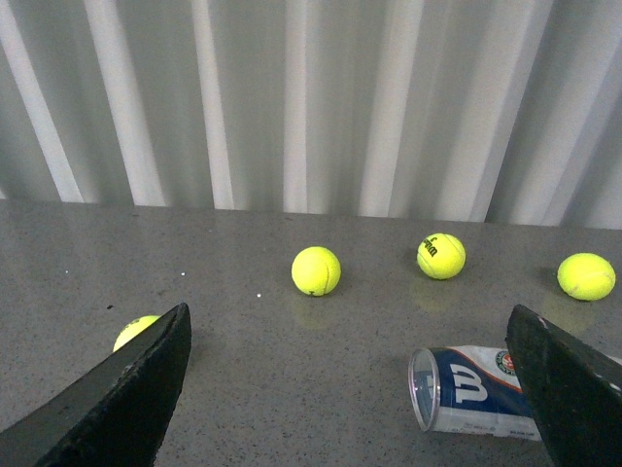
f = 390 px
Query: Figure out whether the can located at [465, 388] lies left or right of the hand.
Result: right
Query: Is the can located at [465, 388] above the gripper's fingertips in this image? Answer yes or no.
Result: no
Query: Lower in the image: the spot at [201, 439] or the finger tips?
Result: the spot at [201, 439]
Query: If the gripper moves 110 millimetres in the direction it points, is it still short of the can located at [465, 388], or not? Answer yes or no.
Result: yes
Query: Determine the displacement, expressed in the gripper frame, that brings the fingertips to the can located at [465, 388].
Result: right: 127 millimetres / down: 214 millimetres / forward: 151 millimetres
